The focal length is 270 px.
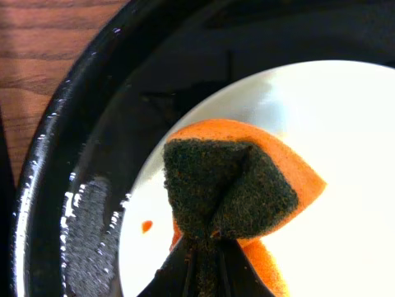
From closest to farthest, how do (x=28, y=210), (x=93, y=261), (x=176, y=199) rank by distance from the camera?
(x=176, y=199), (x=28, y=210), (x=93, y=261)

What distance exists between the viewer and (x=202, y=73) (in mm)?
130

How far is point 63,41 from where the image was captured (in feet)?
0.438

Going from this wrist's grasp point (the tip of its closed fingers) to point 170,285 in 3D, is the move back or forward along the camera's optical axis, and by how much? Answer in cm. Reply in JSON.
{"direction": "back", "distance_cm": 3.7}

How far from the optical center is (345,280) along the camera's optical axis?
0.146 m

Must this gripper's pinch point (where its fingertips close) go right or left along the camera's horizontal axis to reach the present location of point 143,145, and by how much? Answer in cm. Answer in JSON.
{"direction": "left", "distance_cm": 2.9}

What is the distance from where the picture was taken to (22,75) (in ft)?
0.449

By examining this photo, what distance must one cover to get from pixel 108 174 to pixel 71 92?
0.144 ft

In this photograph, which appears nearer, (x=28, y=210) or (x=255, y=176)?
(x=255, y=176)

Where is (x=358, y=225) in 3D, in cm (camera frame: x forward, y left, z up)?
(14.0, -8.7, -4.1)

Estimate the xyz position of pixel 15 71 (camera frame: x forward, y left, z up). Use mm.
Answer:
(136, 92, 39)

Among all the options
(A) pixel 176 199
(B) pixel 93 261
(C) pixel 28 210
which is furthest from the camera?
(B) pixel 93 261

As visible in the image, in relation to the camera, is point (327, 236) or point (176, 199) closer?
point (176, 199)

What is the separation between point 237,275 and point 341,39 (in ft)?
0.384

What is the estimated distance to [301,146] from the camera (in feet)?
0.447

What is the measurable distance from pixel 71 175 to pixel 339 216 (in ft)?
0.463

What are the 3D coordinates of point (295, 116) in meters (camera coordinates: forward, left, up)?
(0.133, -0.050, 0.016)

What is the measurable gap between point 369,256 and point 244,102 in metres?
0.108

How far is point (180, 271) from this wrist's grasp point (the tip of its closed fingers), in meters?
0.031

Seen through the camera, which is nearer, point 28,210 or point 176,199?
point 176,199

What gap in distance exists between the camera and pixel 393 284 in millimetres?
143

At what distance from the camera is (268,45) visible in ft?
0.414

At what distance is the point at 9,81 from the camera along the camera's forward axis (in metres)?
0.137

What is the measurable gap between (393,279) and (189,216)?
0.436ft

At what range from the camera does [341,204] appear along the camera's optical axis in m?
0.140

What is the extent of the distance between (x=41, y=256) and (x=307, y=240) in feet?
0.450

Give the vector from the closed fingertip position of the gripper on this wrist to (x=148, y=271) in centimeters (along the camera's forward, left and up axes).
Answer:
(5.1, 2.9, -3.3)
